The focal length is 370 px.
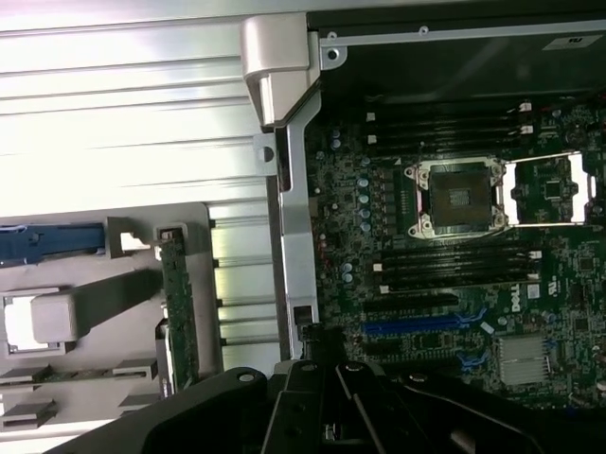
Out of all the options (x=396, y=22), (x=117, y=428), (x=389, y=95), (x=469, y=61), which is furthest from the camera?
(x=389, y=95)

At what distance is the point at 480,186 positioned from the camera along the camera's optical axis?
1.154ft

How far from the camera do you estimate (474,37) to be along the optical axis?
20.3 centimetres

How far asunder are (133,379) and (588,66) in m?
0.482

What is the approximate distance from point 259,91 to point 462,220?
23.4 centimetres

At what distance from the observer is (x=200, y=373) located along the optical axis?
371 mm

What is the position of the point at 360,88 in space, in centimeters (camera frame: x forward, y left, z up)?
(30.4, -4.8, 11.7)

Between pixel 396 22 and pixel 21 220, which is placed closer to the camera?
pixel 396 22

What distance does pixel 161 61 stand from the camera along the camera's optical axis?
1.195ft

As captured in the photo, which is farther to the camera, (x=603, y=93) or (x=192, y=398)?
(x=603, y=93)

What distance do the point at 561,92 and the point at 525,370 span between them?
0.265m

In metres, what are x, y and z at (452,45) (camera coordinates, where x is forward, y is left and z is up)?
(0.215, -0.087, 0.108)

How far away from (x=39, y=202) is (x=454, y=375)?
44.4cm

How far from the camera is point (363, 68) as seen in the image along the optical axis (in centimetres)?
24.9

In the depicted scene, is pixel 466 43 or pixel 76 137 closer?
pixel 466 43

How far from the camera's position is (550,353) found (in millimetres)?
360

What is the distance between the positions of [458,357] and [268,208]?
0.768 ft

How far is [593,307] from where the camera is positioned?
36.0cm

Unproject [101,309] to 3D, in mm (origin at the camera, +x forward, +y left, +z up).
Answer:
(265, 143, -56)

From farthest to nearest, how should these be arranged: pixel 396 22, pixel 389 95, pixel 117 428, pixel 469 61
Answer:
pixel 389 95 → pixel 469 61 → pixel 396 22 → pixel 117 428

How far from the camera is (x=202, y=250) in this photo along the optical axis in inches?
14.43

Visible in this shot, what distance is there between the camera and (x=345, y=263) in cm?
35.3
